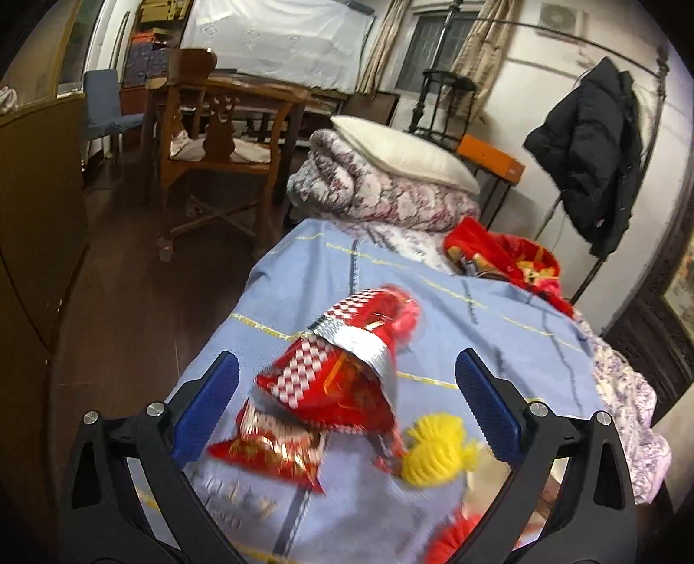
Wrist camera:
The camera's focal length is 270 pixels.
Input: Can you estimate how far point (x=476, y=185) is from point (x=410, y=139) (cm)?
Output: about 43.5 cm
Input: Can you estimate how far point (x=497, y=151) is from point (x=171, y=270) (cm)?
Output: about 157.8 cm
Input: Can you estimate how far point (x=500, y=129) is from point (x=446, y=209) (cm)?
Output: about 92.8 cm
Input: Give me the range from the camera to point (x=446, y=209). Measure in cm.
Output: about 102.3 cm
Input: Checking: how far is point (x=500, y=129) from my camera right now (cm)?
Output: about 131.5 cm
